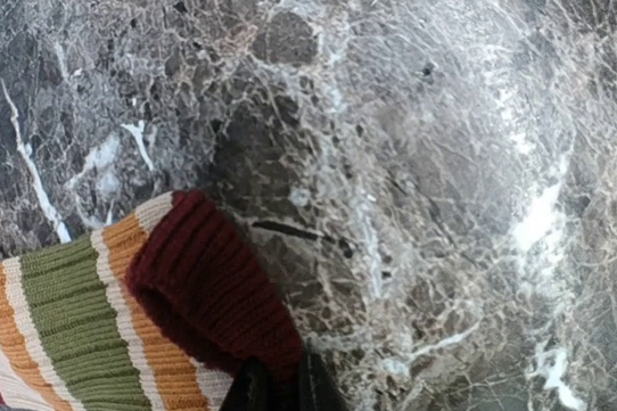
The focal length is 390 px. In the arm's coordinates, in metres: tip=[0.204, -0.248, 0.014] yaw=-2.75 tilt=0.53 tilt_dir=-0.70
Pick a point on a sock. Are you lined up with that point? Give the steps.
Sock: pixel (199, 282)
Spot straight below the gripper: (284, 371)
Error right in the image ≈ -0.018 m
Error up in the image ≈ 0.026 m
Image right, in the arm's axes = (cos(yaw), sin(yaw)) = (cos(-2.75), sin(-2.75)) = (-0.924, -0.382)
Image up, in the arm's axes = (-sin(yaw), cos(yaw)) = (0.382, -0.924)
Move = error right × image right + error up × image up = -0.018 × (-0.924, -0.382) + 0.026 × (0.382, -0.924) = (0.027, -0.017) m
Target = tip + move = (0.204, -0.248) + (0.027, -0.017) = (0.231, -0.265) m
Length of the move = √(0.027² + (-0.017)²) = 0.032 m
Lined up (within 0.02 m)? 0.032 ≥ 0.02, so no
